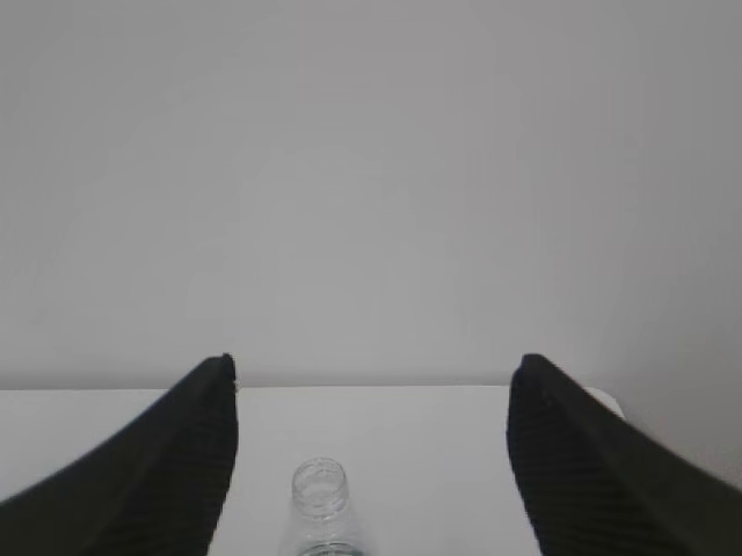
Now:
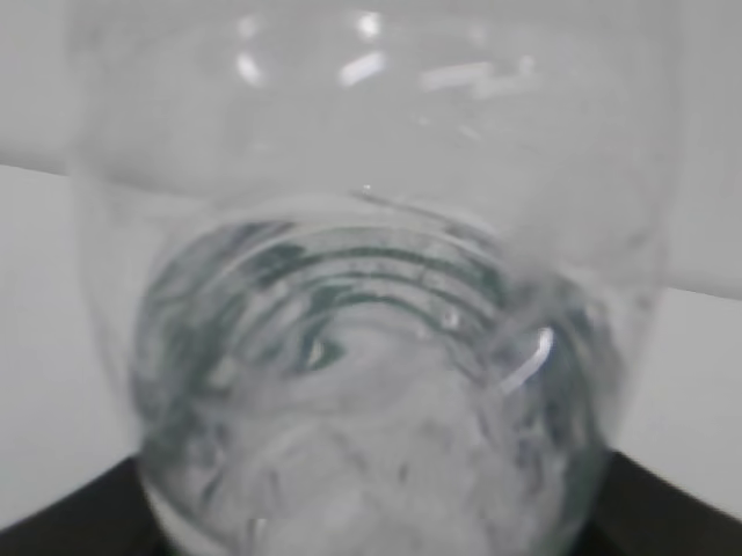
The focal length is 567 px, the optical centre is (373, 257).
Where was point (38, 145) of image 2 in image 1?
[2, 365]
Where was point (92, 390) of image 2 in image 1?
out of view
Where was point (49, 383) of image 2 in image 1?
out of view
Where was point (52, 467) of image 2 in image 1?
out of view
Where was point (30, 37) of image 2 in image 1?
out of view
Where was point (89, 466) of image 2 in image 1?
out of view
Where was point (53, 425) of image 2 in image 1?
out of view
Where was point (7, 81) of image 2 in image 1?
out of view
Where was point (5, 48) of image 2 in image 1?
out of view
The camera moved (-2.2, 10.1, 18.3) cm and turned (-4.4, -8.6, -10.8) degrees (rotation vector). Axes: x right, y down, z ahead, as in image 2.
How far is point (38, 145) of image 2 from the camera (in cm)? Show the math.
In image 1: (2, 365)
Lens distortion: small
Without the rotation = (2, 365) rotated by (4.4, 8.6, 10.8) degrees = (107, 256)
Disparity in y = 256 − 145 = 111 px
Pixels from centre = 256 − 257 = -1 px
Depth = (focal length × move down − pixels from centre × move ahead) ÷ disparity = (567 × 10.1 − (-1) × 18.3) ÷ 111 = (5726.7 − (-18.3)) ÷ 111 = 5745 ÷ 111 = 51.8 cm
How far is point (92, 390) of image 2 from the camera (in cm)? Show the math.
In image 1: out of view, so can't triangulate
Depth ≈ 30.1 cm
